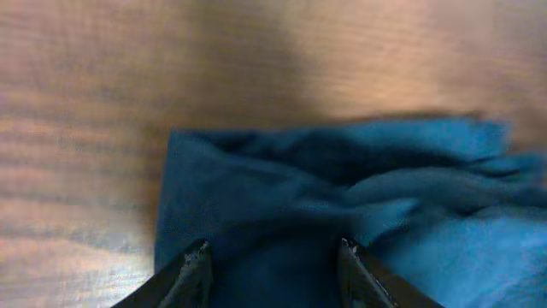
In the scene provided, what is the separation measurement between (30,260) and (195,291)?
84mm

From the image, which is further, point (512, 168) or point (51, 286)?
point (512, 168)

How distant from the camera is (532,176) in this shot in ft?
0.616

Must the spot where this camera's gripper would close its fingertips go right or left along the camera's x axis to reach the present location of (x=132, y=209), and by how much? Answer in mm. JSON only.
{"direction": "left", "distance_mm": 64}

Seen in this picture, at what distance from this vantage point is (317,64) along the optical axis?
15.5 cm

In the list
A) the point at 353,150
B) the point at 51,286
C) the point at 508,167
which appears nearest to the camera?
the point at 51,286

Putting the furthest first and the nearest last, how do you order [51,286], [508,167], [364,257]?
[508,167] > [51,286] > [364,257]

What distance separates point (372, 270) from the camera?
7.1 centimetres

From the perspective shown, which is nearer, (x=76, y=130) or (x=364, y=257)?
(x=364, y=257)

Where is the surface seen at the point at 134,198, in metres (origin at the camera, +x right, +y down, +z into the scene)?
(-0.064, 0.020, 0.126)

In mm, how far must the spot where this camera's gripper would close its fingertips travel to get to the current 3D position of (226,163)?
50

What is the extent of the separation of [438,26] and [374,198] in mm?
126

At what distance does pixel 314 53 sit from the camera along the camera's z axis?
155 millimetres

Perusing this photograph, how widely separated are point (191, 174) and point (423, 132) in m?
0.137

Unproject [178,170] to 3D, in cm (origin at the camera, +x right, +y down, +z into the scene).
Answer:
(-4.4, 0.7, 12.4)

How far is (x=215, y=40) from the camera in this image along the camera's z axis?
0.461 feet

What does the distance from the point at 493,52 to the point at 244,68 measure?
178 mm

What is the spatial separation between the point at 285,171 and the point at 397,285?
0.079 m

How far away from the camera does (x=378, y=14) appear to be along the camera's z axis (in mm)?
168

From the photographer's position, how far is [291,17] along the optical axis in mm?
152

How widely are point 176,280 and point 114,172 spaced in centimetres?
7.7

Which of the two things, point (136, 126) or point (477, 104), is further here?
point (477, 104)

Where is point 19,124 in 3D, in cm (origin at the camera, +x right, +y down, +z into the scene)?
(-10.8, -1.3, 11.6)

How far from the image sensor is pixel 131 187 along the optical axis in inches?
4.96

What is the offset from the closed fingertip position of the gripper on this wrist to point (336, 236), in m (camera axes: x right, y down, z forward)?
(0.028, 0.003, 0.029)

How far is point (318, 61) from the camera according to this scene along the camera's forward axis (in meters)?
0.155

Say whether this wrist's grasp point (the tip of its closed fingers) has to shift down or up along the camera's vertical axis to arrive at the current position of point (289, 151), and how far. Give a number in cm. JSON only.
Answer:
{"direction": "up", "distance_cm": 3.5}
